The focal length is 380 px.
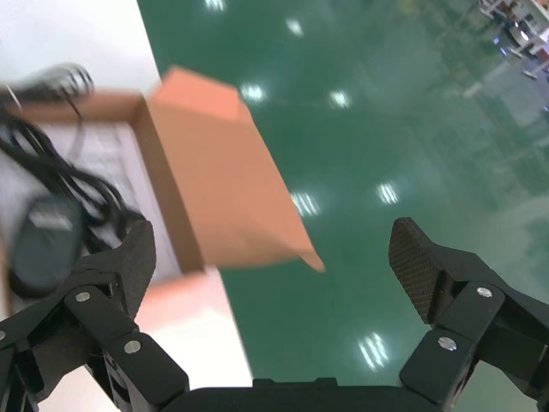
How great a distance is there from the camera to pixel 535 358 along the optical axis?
0.095 metres

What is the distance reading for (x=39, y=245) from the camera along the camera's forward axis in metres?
0.322

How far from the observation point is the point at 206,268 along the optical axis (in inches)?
15.28

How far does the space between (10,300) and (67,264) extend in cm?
5.2

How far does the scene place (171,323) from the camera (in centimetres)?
38.1

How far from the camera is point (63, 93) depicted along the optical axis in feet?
1.230

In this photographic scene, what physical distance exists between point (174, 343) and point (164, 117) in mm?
259

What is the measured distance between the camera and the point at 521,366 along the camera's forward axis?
99 mm

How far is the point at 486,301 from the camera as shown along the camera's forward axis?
0.097 metres

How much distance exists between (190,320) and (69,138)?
0.789 ft

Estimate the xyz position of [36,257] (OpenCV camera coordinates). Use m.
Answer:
(-0.211, 0.046, 0.316)

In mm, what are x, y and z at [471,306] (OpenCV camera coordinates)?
(48, 25, 95)

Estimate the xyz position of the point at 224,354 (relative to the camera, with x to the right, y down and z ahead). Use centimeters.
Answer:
(-5.5, 16.0, 40.0)

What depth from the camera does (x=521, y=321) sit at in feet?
0.325

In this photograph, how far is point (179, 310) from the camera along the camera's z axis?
39.3 cm

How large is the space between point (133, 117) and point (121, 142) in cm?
3.7
